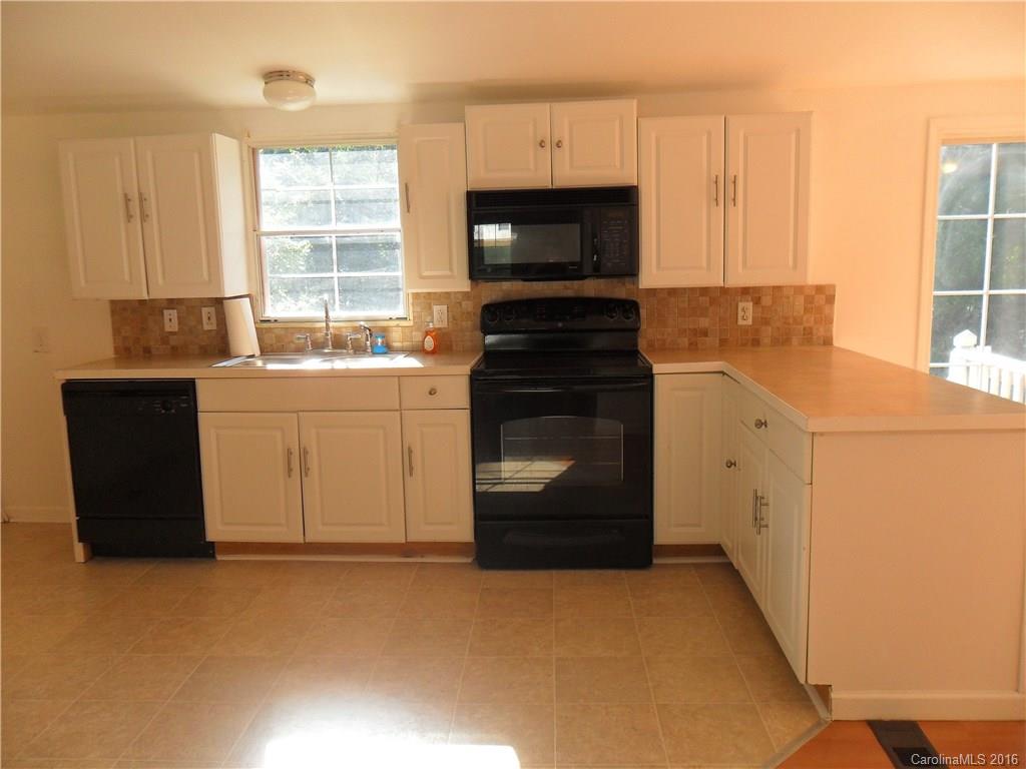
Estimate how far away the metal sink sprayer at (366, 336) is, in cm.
399.1
